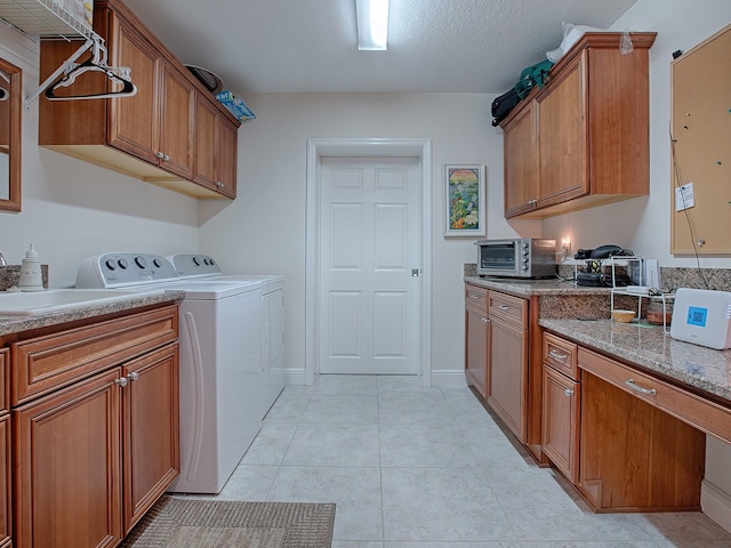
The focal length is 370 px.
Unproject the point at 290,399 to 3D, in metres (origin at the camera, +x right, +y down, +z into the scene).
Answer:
(-0.58, 0.97, 2.88)

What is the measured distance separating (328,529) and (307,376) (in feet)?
5.68

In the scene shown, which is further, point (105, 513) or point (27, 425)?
point (105, 513)

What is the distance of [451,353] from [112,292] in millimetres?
2484

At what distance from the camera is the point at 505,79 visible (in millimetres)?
2885

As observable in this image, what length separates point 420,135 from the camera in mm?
3127

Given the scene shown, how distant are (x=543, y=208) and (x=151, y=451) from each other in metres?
2.53

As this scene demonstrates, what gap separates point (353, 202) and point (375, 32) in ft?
4.79

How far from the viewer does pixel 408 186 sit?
3447 millimetres

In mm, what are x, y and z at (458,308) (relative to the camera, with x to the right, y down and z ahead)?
(786, 294, 3152)

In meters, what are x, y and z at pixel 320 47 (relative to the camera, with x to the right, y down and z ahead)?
(-0.30, -1.49, 2.46)

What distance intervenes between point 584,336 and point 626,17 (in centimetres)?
189

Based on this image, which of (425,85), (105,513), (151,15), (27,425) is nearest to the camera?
(27,425)

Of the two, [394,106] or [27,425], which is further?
[394,106]

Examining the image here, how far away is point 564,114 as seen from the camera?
2.11 metres

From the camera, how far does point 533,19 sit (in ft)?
7.16

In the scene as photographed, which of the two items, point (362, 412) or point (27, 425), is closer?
point (27, 425)

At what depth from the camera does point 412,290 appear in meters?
3.46

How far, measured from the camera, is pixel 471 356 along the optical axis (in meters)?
2.96

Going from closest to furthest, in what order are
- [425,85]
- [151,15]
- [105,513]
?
[105,513] < [151,15] < [425,85]

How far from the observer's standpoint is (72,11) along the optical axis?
1.44 meters

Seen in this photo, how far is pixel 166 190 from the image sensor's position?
2.67 m

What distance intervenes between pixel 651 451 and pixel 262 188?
302 cm
